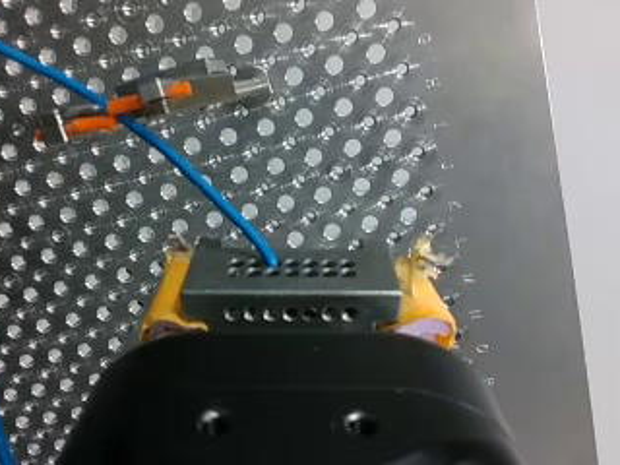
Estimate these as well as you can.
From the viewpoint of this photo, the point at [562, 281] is 12.0 inches away.
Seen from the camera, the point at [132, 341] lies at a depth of 13.4 inches.
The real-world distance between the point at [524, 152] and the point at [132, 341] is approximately 9.4 inches.
